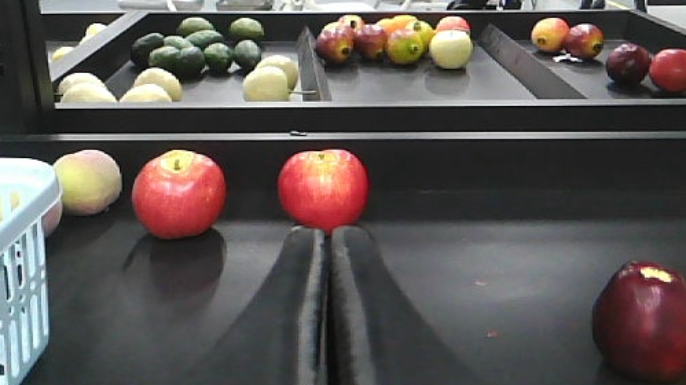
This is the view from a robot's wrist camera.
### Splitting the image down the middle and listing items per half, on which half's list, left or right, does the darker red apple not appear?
right

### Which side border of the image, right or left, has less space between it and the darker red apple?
left

